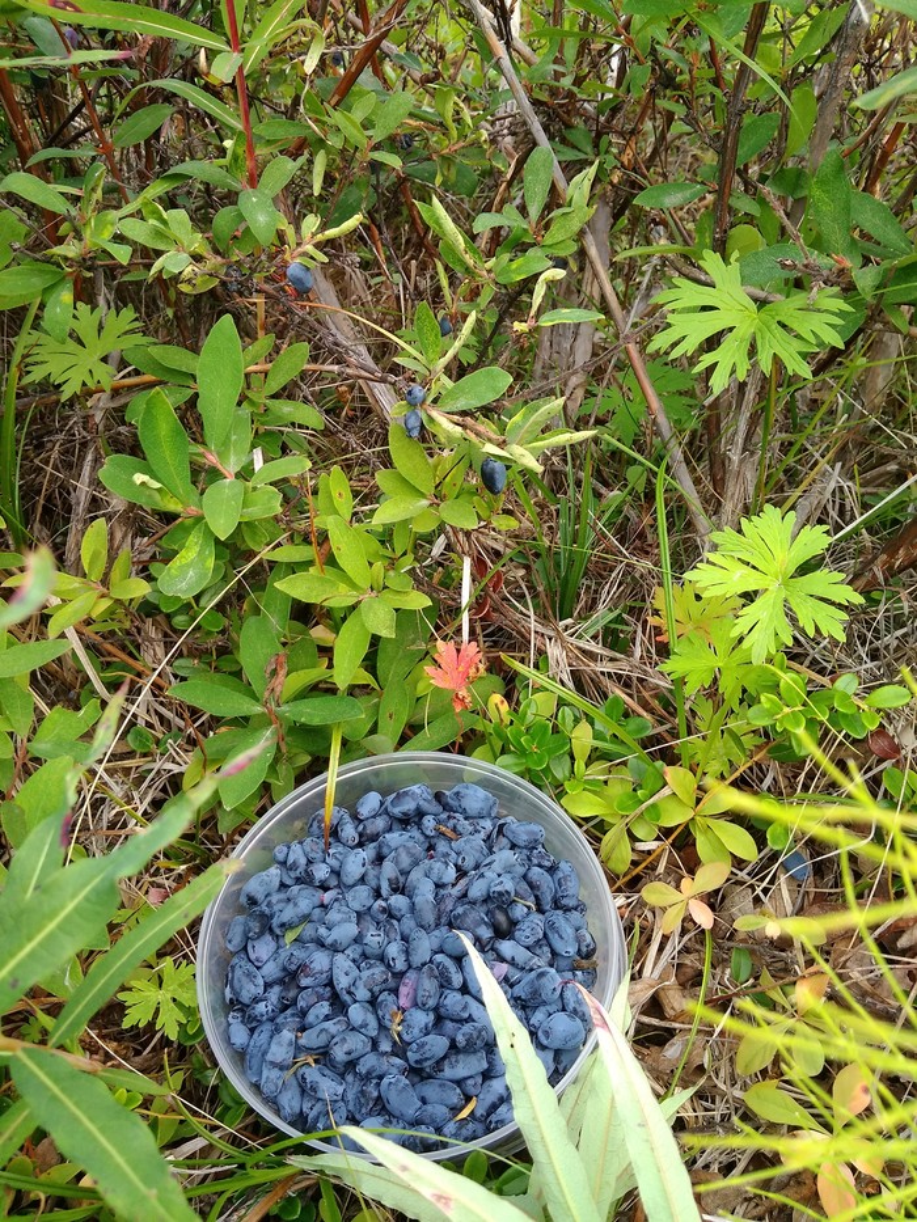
Q1. What's the actual width across the pile of blue berries near (x=406, y=965)?
A1. 11.7 cm

Q2. Width of the plastic container near (x=387, y=783) greater than 7.4 cm? Write 1 for yes and 0 for no.
A2. 1

Q3. In three-dimensional space, how far apart are the pile of blue berries near (x=406, y=965) and the narrow pointed leaf near (x=135, y=951)?
A3. 11.6 cm

